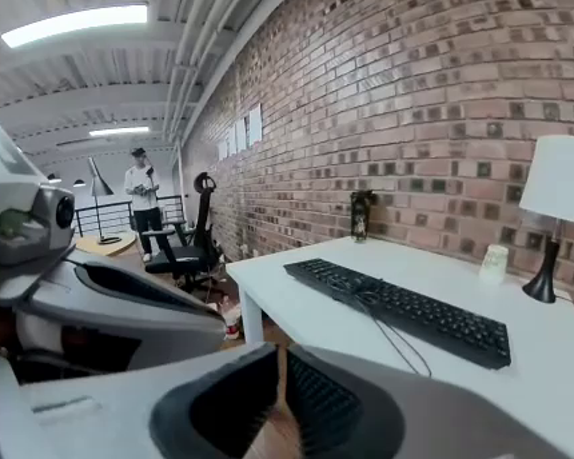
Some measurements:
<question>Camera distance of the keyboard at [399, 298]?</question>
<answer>About 0.324 m.</answer>
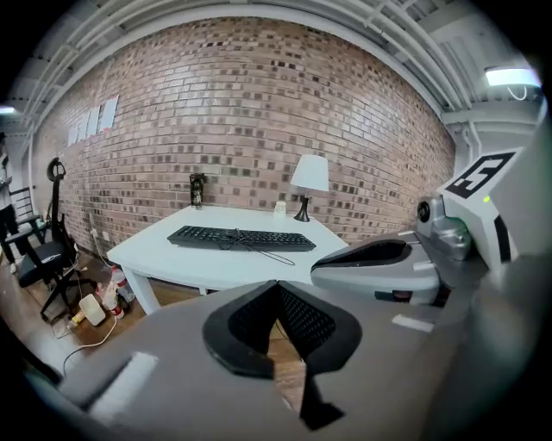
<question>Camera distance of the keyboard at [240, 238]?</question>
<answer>About 0.392 m.</answer>
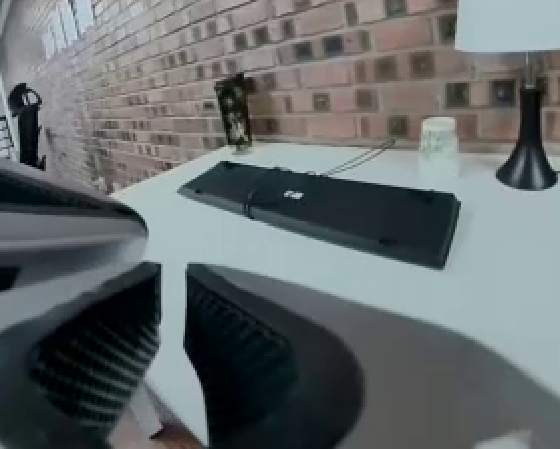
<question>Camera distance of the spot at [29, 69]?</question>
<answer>About 2.173 m.</answer>
